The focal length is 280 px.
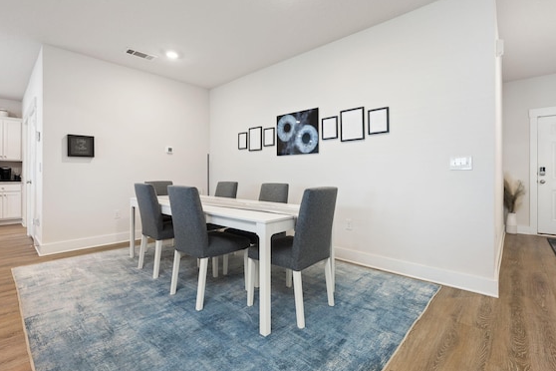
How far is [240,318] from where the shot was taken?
197 cm

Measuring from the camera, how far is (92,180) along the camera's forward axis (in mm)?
3839

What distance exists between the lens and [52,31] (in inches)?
121

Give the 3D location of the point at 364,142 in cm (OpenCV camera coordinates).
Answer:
(96, -49, 307)

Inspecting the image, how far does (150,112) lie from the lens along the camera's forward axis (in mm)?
4375

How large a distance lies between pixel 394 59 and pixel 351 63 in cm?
50

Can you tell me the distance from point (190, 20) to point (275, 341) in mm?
3062

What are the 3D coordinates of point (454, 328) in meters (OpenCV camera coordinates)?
(1.16, 0.94, 1.85)

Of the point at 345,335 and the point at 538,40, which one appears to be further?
the point at 538,40

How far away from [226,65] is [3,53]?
289cm

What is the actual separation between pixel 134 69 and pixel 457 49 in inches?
166

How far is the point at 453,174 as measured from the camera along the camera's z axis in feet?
8.19

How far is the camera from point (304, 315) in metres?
1.99

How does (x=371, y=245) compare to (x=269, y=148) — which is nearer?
(x=371, y=245)

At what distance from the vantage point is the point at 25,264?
3.11 metres

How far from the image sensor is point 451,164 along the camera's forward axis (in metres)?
2.49

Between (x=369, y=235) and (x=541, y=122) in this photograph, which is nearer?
(x=369, y=235)

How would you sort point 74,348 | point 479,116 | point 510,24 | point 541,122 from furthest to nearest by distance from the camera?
point 541,122
point 510,24
point 479,116
point 74,348

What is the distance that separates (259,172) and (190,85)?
2.12m

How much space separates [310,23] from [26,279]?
3.81 meters

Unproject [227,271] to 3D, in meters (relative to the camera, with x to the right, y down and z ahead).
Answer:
(-0.51, 0.88, 2.86)

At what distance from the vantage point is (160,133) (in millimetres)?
4515

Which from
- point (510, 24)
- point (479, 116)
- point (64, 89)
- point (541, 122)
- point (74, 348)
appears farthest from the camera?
point (541, 122)
